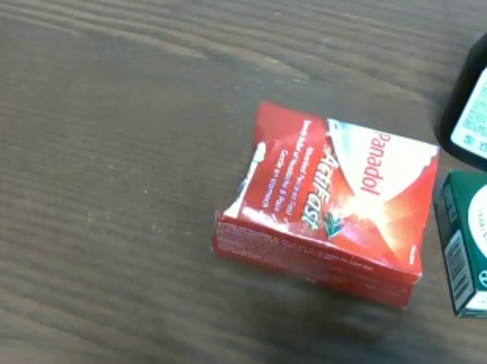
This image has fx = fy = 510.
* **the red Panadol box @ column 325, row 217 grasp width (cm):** 8
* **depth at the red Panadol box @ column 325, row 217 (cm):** 21
